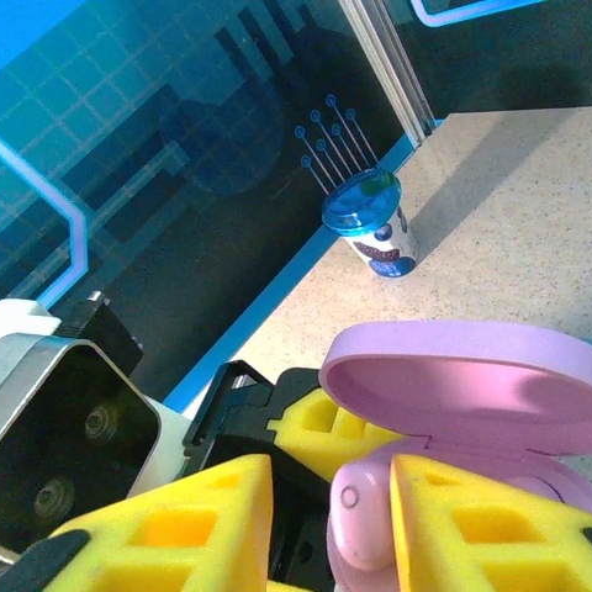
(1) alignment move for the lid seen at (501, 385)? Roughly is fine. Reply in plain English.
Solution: 3 cm to the right and 1 cm up, then it's aligned.
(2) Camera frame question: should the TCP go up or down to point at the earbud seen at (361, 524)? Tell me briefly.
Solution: Down, in the camera frame.
